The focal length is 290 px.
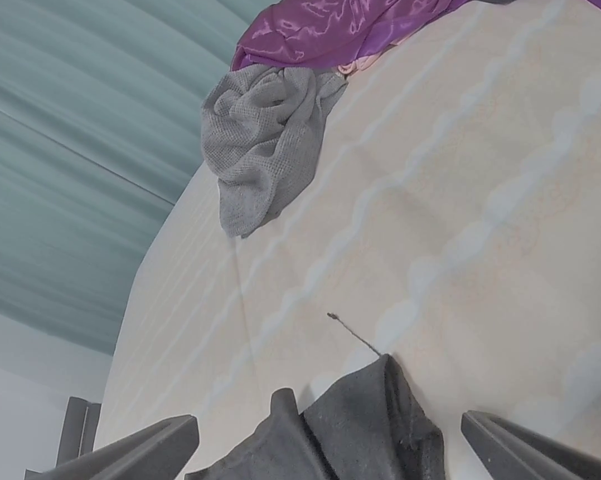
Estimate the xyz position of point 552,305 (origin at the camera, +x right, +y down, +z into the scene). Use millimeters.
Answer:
(92, 21, 81)

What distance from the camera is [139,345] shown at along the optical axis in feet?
1.98

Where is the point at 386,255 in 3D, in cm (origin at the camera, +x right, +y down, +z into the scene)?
(4.8, 0.8, 15.9)

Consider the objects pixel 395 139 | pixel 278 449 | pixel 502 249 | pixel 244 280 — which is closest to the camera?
pixel 502 249

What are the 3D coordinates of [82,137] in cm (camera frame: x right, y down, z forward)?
(-113.7, -56.0, 129.0)

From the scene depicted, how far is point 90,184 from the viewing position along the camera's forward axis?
1.44m

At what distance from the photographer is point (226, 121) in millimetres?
302

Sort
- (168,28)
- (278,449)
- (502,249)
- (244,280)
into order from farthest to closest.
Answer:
(168,28)
(244,280)
(278,449)
(502,249)

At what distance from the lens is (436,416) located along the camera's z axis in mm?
94

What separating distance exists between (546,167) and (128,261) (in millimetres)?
2078

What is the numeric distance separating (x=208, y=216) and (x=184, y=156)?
1099 mm

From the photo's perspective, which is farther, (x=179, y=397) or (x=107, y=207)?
(x=107, y=207)

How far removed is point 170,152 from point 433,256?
160.0 cm

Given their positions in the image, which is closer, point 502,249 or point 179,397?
point 502,249

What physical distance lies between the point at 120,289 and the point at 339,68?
2.09 meters

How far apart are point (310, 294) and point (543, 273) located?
0.462 feet

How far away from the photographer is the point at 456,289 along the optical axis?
116 millimetres

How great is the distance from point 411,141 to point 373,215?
0.200 feet

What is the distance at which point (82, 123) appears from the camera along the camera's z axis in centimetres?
125.6

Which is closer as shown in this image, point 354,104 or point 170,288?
point 354,104

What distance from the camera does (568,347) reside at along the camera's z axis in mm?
70

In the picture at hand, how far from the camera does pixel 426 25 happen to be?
0.27 meters

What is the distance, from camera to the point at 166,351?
0.41 meters
